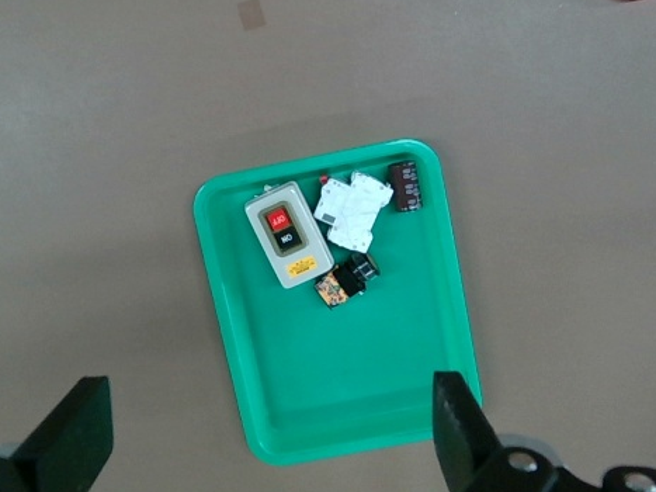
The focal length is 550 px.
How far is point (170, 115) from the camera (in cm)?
58.9
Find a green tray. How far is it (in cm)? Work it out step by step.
Pixel: (330, 383)
Edge pixels: (311, 158), (368, 449)
Span in the image = sqrt((368 - 311)**2 + (449 - 158)**2) = 297 px
Actual span ~ 32.8 cm
Distance = focal length * actual span / span in the image = 550 * 32.8 / 297 = 60.7 cm
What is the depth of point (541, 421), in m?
0.625
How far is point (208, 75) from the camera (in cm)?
58.3
